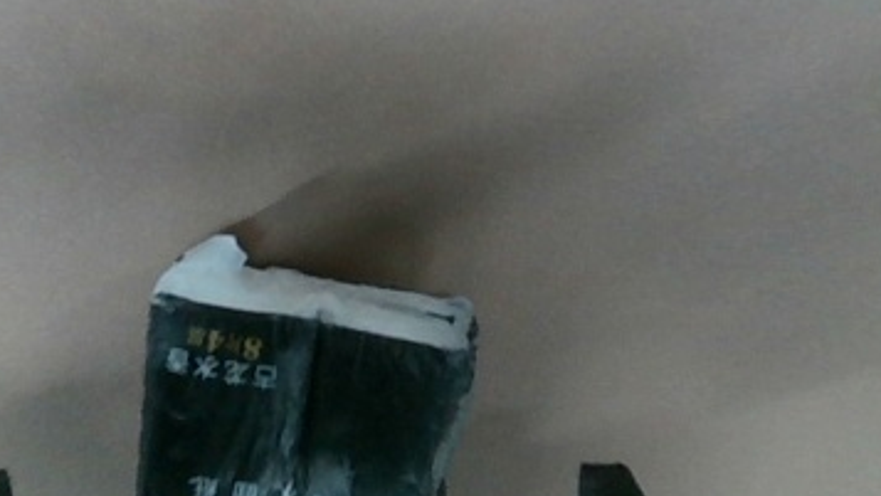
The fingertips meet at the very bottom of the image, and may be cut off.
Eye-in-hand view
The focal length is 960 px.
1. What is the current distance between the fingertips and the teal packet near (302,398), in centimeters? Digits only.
2.0
